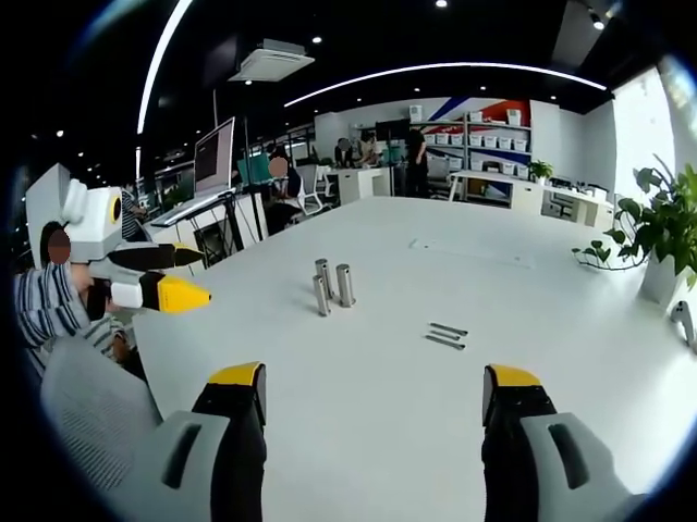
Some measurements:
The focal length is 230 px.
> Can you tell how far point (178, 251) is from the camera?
7.9 inches
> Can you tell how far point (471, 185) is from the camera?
172.8 inches
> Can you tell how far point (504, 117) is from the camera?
142.3 inches
